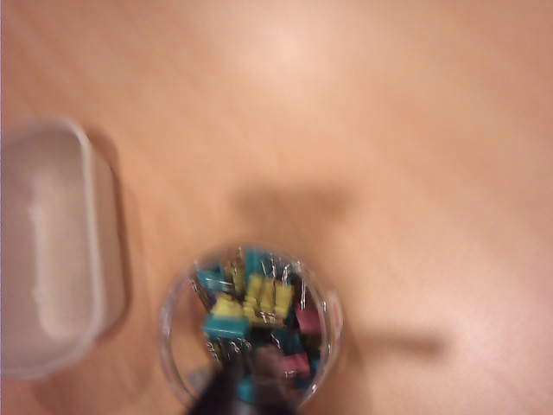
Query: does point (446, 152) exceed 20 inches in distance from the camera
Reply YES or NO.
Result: NO
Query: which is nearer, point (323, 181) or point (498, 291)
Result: Point (498, 291)
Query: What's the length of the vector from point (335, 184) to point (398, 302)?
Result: About 3.7 inches
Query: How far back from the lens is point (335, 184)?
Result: About 11.4 inches
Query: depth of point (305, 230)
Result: About 11.4 inches
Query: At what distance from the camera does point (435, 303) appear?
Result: About 10.0 inches
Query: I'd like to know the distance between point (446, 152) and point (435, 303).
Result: About 4.1 inches
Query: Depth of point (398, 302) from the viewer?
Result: About 10.3 inches
